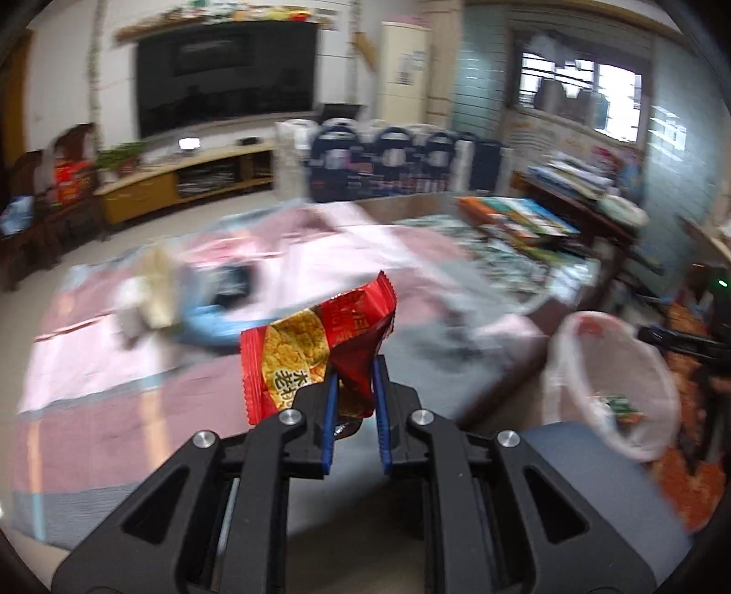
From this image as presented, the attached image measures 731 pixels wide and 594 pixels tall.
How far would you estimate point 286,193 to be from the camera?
72.52 inches

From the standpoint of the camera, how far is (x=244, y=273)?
0.336 metres

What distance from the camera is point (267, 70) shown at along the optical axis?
1.806 m

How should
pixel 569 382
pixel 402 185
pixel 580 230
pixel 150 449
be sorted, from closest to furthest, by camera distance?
pixel 150 449, pixel 569 382, pixel 580 230, pixel 402 185

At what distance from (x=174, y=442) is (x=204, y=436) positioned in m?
0.201

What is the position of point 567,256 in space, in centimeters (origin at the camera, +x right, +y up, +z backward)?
(52.0, 9.2, -54.1)

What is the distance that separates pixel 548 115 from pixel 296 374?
158.05 inches

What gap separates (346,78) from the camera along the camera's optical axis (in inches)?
86.93

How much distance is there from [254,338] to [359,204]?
578 mm

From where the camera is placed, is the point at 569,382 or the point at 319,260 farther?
the point at 319,260

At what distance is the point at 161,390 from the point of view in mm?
230

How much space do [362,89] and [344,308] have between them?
121.32 inches

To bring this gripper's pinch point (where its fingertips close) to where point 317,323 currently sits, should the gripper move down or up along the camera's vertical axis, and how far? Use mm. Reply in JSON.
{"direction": "up", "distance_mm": 21}

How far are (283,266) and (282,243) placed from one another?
78 mm

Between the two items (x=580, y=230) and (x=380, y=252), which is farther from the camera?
(x=580, y=230)

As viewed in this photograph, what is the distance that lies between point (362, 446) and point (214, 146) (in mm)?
2619

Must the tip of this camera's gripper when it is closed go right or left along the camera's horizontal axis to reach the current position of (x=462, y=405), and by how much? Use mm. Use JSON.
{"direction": "right", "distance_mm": 93}

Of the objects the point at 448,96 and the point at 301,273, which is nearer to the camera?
the point at 301,273

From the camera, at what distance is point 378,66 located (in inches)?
80.53

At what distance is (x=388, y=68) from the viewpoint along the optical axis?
197.2 centimetres

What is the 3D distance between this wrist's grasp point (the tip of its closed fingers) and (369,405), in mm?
22

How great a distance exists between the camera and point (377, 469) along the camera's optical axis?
0.624 feet

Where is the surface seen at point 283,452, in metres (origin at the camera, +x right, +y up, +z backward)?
(-0.018, -0.041, -0.063)

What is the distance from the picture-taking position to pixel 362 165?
1.513 m

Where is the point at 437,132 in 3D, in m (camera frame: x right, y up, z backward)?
(0.549, 1.071, -1.584)

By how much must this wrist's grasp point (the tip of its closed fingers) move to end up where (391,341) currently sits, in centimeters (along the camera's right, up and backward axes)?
(4.0, -1.7, -17.3)

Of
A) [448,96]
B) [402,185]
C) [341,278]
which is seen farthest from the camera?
[448,96]
